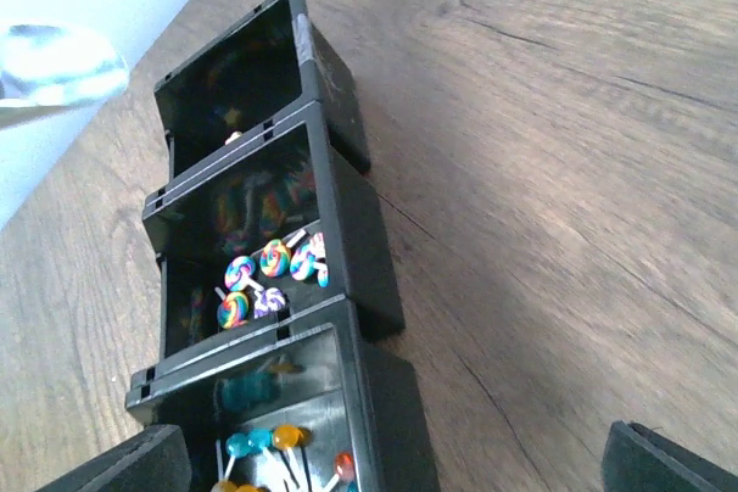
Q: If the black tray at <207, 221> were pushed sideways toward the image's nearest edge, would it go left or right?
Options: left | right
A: left
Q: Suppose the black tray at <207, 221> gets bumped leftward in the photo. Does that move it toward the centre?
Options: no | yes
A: no
